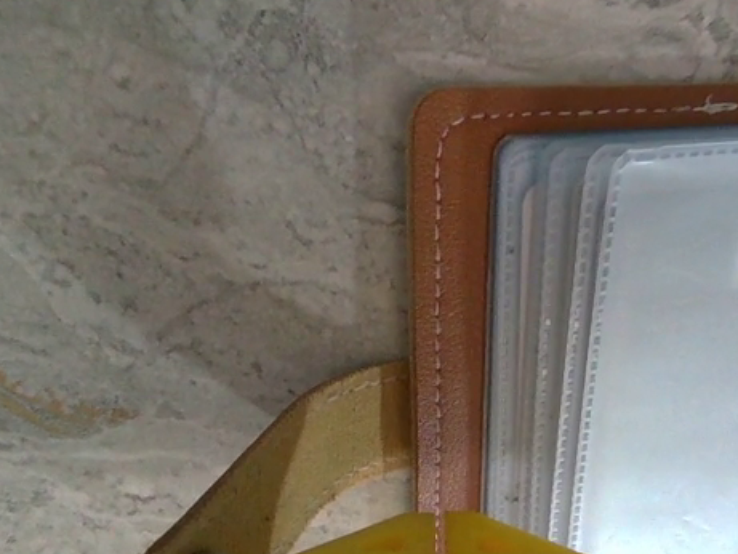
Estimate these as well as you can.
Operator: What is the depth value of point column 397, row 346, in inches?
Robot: 4.0 inches, roughly.
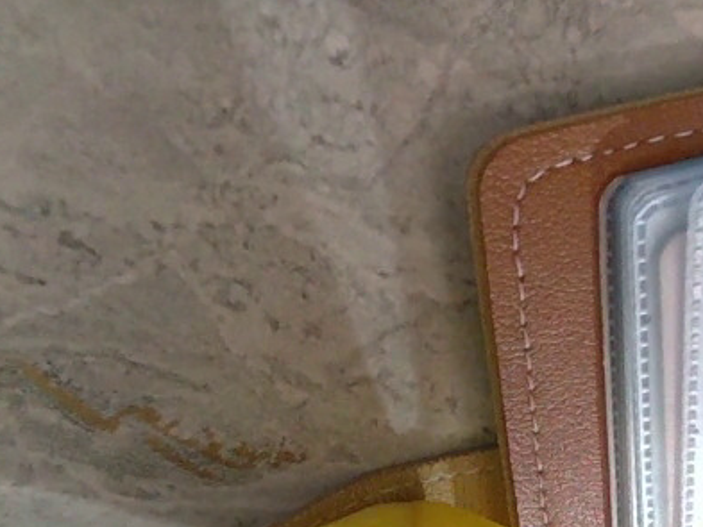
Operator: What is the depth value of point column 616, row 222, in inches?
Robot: 2.9 inches, roughly.
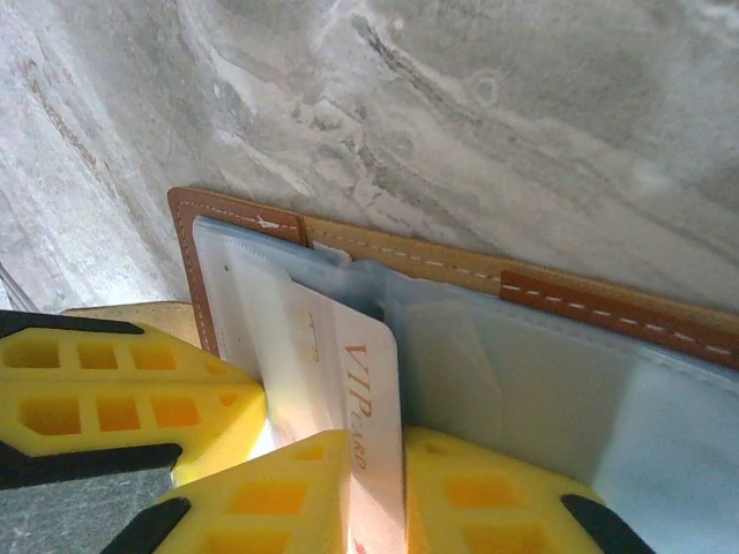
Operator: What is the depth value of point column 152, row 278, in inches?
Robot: 6.8 inches, roughly.
